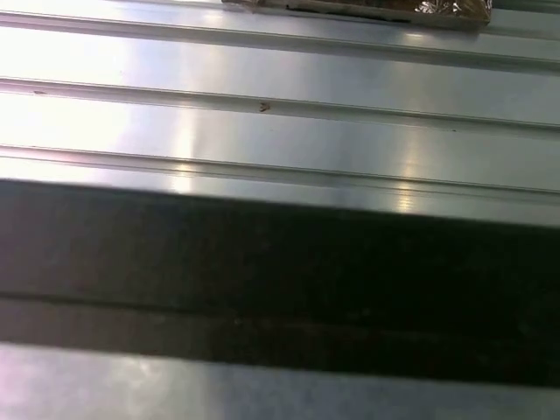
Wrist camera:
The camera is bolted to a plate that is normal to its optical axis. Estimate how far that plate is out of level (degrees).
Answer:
4
